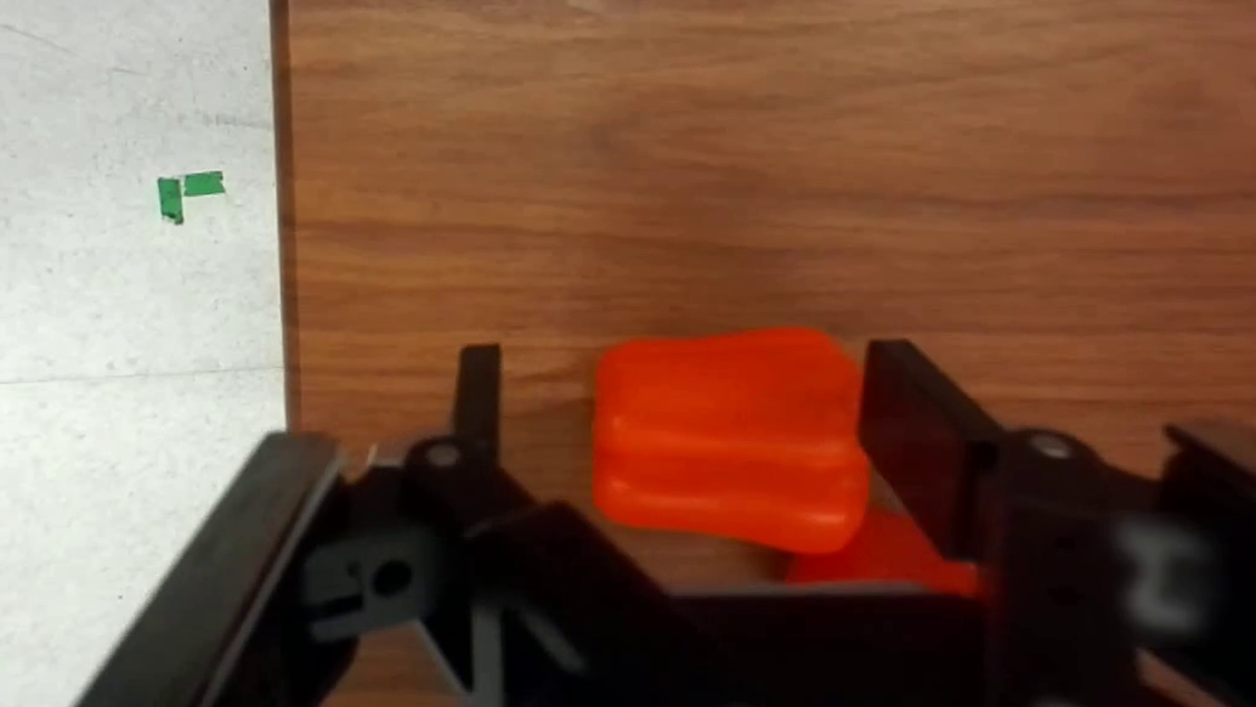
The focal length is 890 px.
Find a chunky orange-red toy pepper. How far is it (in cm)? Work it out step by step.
Position in the image: (730, 459)
Edges: (731, 335), (731, 536)
Size in the image = 536 - 335 = 201 px
Real size ≈ 4.2 cm
Depth = focal length × real size / size in the image = 890 × 4.2 / 201 = 18.6 cm
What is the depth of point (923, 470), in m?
0.144
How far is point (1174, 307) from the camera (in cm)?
21.6
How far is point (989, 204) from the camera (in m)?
0.213
